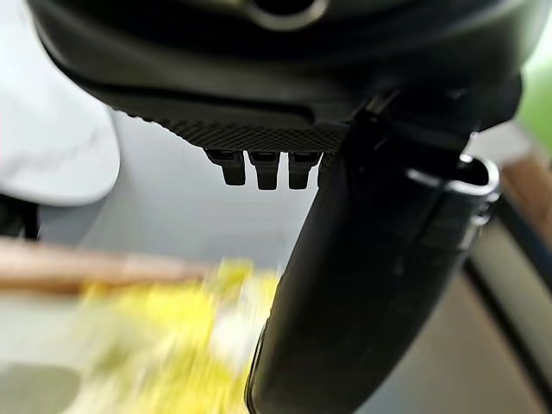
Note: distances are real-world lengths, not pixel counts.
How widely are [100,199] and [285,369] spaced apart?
37.23 inches

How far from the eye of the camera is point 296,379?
74mm

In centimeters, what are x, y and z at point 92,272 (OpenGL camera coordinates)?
(-12.5, -3.5, -16.6)

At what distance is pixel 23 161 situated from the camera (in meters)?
0.498

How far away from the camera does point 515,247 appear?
0.297 meters

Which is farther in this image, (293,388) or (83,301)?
(83,301)

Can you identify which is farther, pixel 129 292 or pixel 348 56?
pixel 129 292

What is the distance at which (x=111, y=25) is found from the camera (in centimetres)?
4.0

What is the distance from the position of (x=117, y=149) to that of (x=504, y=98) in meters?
1.036

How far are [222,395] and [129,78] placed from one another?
0.714 ft

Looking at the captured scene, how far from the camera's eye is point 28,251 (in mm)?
143

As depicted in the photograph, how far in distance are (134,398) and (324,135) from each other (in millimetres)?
168

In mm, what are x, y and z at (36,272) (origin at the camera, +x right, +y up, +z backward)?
(-137, -29, -141)

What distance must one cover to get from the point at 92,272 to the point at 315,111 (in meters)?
0.182

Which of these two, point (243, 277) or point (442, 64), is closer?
point (442, 64)

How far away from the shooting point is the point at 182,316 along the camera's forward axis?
191mm

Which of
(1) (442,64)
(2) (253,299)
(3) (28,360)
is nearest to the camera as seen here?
(1) (442,64)

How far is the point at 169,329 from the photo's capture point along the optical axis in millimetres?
174

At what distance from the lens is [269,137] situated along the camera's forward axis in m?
0.079

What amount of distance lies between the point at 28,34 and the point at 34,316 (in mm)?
968

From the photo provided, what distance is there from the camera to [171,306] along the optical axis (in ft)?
0.617

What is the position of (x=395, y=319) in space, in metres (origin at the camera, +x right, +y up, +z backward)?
(0.022, -0.021, -0.054)

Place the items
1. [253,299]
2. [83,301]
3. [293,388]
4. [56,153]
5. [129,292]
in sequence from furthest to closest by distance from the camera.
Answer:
1. [56,153]
2. [253,299]
3. [129,292]
4. [83,301]
5. [293,388]
